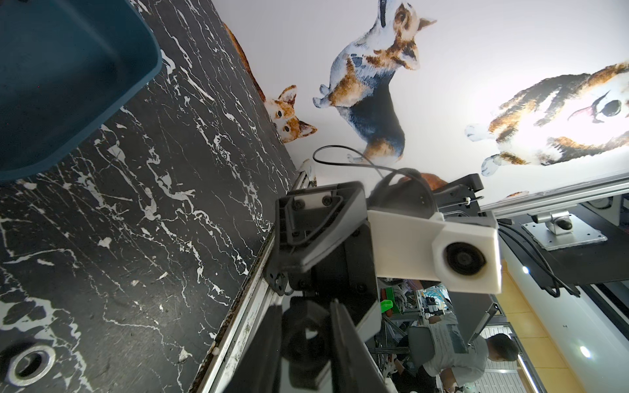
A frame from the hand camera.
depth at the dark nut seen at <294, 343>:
3.4 inches.
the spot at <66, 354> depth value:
7.3 inches.
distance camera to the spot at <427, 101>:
22.1 inches.
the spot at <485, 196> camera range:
25.3 inches.
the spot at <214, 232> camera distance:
13.9 inches.
